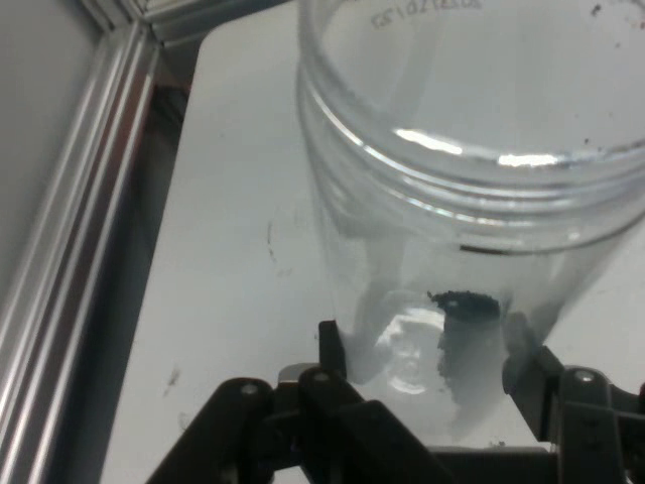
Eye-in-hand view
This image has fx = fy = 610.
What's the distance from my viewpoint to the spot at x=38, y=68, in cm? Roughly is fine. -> 69 cm
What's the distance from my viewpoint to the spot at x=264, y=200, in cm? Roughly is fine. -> 48 cm
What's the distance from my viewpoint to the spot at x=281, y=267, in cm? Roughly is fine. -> 44 cm
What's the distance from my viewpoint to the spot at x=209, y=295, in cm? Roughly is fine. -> 45 cm
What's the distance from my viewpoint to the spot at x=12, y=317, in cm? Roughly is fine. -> 56 cm
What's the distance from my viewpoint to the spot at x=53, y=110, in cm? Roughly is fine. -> 70 cm
